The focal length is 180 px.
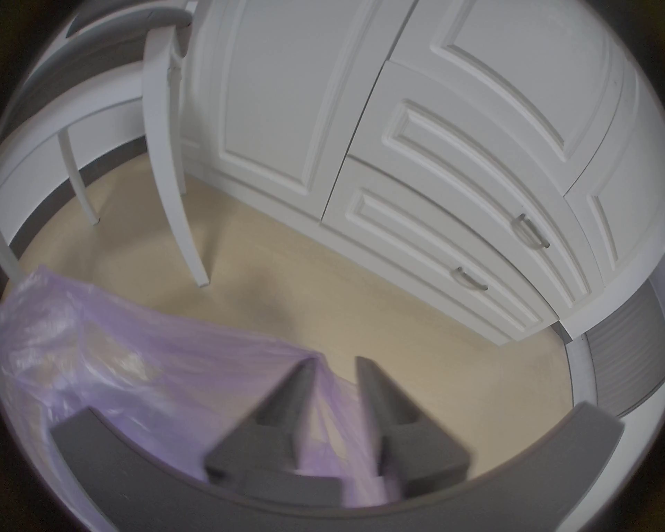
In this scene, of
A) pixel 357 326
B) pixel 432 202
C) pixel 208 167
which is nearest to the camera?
pixel 432 202

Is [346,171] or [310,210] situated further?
[310,210]

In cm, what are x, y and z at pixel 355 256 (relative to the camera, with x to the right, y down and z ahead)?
(6.5, -2.9, 49.4)

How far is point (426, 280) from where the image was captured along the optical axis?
0.443m

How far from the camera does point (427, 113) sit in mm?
208

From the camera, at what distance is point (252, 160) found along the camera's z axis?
39.1 cm

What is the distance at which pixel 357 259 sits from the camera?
19.60 inches

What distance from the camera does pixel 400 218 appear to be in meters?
0.362

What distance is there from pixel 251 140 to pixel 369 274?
46.7cm

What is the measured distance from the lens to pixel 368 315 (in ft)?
1.396

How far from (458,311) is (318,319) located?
43.2 cm

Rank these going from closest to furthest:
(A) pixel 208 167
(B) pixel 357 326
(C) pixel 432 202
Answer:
(C) pixel 432 202
(B) pixel 357 326
(A) pixel 208 167

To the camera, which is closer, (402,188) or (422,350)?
(402,188)

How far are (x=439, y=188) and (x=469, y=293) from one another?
0.993ft

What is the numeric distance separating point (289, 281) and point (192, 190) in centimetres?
47.7

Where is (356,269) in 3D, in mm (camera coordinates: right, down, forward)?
(69, 8, 502)

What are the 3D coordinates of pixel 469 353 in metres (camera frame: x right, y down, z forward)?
(0.438, 0.274, 0.450)

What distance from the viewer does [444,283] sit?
0.423 metres

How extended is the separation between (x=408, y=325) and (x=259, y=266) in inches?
16.09

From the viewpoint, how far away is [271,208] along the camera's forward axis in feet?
1.610

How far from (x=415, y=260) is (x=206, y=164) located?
2.246 ft

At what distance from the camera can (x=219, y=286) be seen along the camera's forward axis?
1.137 feet

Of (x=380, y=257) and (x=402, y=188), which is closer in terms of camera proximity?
(x=402, y=188)
